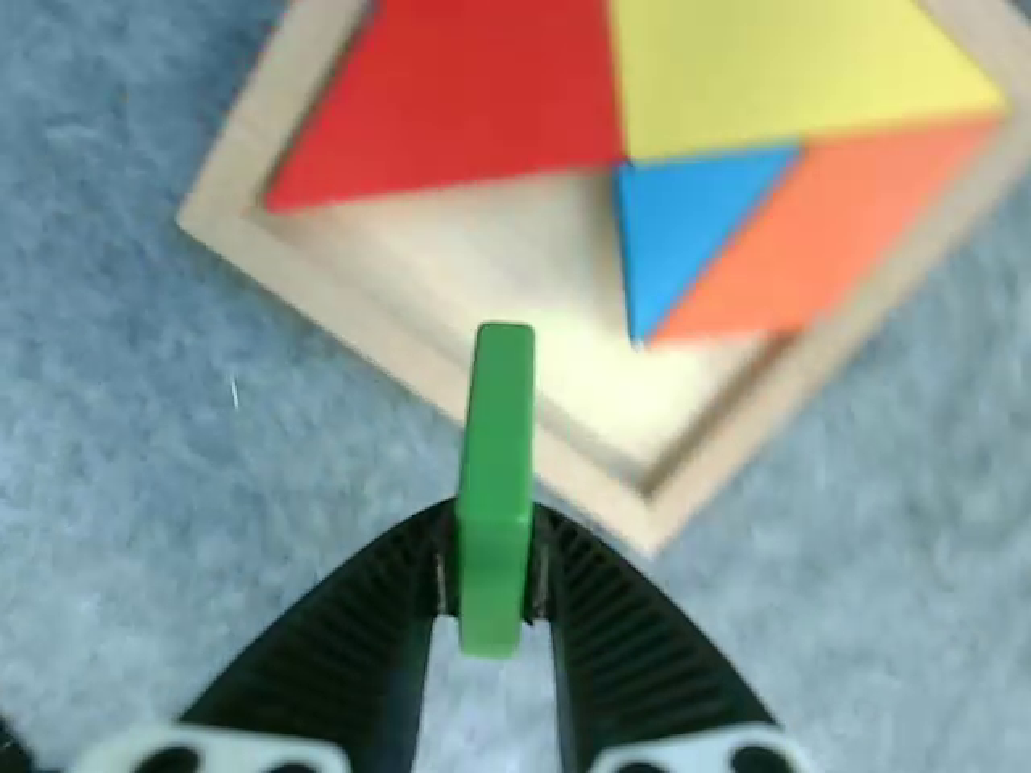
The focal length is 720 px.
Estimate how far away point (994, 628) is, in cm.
18.2
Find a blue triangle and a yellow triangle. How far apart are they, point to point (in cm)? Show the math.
Blue triangle: pixel (685, 218), depth ≈ 13.6 cm
Yellow triangle: pixel (774, 66), depth ≈ 12.6 cm
Difference in the image plane ≈ 2.7 cm
Depth difference = 13.6 − 12.6 = 1.0 cm
Straight-line distance = √(difference in the image plane² + depth difference²) = √(2.7² + 1.0²) = 2.9 cm
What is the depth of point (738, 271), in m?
0.140
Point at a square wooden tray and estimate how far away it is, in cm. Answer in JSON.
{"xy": [292, 266], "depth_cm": 14.3}
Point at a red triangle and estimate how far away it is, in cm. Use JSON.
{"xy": [459, 97], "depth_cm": 12.8}
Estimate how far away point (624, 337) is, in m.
0.152
